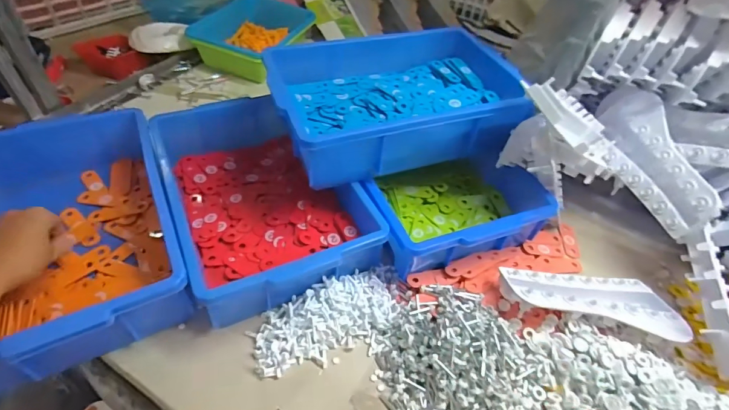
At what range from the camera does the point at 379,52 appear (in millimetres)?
688

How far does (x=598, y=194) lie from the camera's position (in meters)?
0.72

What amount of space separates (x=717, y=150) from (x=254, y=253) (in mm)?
672

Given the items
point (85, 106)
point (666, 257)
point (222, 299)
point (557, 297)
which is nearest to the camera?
point (222, 299)

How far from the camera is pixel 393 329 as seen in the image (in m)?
0.50

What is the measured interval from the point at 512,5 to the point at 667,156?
805mm

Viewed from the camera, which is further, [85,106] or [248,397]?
[85,106]

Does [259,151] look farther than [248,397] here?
Yes

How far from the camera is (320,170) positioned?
0.50m

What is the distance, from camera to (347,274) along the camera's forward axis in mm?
543

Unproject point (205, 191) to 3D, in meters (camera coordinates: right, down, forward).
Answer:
(-0.259, -0.022, 0.641)

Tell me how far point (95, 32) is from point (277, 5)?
1.663 feet

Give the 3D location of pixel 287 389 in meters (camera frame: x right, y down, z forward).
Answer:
(-0.089, 0.213, 0.454)

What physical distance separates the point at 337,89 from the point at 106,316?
457 millimetres

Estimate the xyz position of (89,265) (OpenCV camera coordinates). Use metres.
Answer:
(-0.374, 0.082, 0.534)

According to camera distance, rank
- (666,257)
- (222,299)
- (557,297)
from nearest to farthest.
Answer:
(222,299) < (557,297) < (666,257)

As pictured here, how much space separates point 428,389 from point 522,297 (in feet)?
0.52

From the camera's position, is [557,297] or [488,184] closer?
[557,297]

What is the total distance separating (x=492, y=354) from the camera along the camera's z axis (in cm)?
46.5

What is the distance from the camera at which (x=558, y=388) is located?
46.4 cm

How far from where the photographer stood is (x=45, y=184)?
2.082ft

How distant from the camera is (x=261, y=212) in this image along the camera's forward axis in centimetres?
59.5

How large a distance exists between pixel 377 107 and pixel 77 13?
90.5cm
